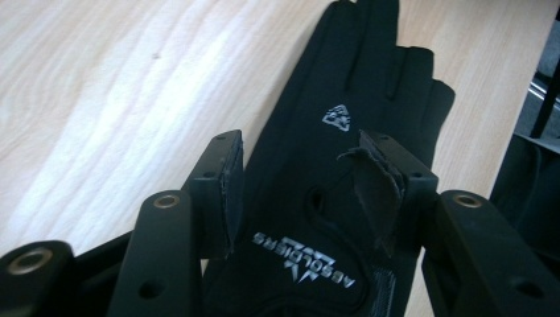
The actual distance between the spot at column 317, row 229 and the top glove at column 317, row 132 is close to 5.6 centimeters.
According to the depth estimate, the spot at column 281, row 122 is 17.4 centimeters from the camera.
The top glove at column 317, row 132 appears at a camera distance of 17.1 centimeters.
